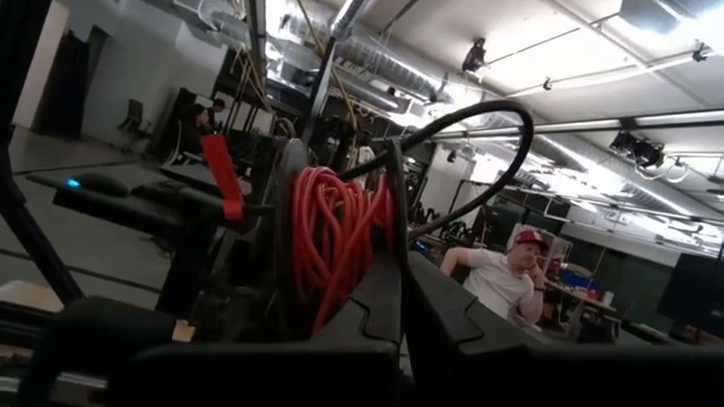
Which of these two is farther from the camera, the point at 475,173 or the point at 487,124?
the point at 475,173

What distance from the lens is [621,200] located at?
5.06 meters

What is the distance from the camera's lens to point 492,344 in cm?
5.7

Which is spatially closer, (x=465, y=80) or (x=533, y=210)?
(x=465, y=80)

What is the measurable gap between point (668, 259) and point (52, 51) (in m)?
7.96

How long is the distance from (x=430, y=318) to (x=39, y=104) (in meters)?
5.86

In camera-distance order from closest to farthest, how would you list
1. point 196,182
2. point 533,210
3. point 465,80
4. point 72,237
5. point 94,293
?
point 196,182, point 94,293, point 72,237, point 465,80, point 533,210

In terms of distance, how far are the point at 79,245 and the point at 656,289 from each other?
236.20 inches

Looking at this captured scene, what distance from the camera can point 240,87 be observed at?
481.3 cm

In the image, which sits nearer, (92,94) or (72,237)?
(72,237)

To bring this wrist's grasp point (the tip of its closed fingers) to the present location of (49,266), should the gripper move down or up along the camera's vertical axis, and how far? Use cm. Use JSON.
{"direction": "down", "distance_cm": 6.7}

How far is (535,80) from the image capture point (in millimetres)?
4023

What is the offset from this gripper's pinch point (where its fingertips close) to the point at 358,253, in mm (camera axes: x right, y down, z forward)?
(-13, -4, 1)

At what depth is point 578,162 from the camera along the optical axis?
4.92 metres

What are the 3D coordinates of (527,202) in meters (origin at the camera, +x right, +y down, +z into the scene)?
(2.374, -0.039, 5.350)

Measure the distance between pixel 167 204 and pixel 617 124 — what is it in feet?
10.36

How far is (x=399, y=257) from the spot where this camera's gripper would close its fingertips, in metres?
0.01

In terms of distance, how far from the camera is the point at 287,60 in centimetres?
464.5

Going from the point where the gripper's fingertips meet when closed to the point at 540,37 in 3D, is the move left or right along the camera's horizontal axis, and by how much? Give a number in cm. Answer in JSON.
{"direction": "right", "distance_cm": 159.5}

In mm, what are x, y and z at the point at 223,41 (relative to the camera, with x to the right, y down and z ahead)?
(-1947, -2259, 5013)

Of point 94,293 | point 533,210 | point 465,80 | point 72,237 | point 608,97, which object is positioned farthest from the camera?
point 533,210

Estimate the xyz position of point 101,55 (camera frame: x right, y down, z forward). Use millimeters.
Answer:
(-3459, -1962, 4760)

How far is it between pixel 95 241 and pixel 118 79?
3.10 m

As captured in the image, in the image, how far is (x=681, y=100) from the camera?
3290mm

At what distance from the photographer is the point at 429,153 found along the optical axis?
5.36 m

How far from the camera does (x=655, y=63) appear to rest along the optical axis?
2995mm

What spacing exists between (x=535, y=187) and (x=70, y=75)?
6361 mm
